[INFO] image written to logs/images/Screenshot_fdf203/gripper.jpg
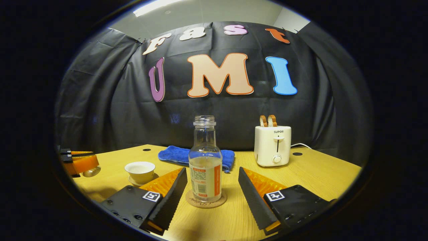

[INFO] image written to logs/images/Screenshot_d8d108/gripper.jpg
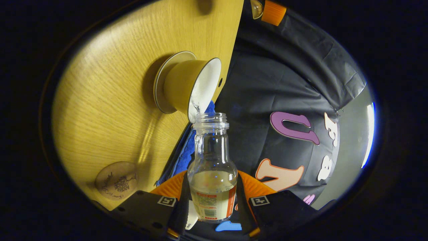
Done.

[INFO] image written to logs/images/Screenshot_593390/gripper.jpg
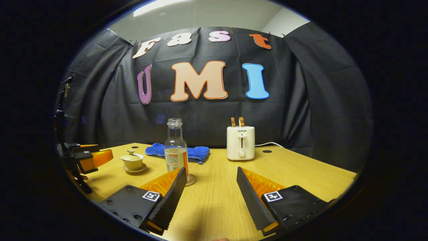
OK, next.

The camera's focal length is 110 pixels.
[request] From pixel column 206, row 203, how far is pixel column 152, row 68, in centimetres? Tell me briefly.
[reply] Just about 104.1 cm.
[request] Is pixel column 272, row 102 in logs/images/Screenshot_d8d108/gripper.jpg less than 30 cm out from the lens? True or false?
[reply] false
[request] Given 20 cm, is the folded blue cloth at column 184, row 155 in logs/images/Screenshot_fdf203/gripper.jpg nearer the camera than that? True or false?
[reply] false
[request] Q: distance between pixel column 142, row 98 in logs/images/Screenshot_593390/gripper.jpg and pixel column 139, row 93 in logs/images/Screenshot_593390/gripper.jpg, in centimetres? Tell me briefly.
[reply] Around 7.1 cm.
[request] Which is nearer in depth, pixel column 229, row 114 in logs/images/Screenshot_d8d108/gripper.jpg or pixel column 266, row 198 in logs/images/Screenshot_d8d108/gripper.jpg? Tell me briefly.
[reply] I'd say pixel column 266, row 198 in logs/images/Screenshot_d8d108/gripper.jpg.
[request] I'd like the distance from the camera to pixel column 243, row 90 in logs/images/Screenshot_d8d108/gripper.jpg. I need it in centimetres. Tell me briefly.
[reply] It's 68.7 cm away.
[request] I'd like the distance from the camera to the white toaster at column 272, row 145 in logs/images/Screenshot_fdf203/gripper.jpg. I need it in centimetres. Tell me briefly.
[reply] It's 34.7 cm away.
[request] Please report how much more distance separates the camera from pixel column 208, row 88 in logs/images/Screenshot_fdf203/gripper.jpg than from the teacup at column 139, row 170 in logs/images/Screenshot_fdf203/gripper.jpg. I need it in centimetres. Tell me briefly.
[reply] The gap is 40.5 cm.
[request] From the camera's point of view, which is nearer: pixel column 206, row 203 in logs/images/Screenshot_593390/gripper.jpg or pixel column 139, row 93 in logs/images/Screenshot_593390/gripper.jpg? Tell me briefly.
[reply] Pixel column 206, row 203 in logs/images/Screenshot_593390/gripper.jpg is nearer the lens.
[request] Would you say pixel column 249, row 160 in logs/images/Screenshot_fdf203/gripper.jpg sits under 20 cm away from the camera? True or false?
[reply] false
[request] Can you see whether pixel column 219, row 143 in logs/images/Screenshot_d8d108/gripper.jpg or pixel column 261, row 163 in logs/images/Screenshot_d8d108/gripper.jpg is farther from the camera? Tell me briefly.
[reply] pixel column 261, row 163 in logs/images/Screenshot_d8d108/gripper.jpg
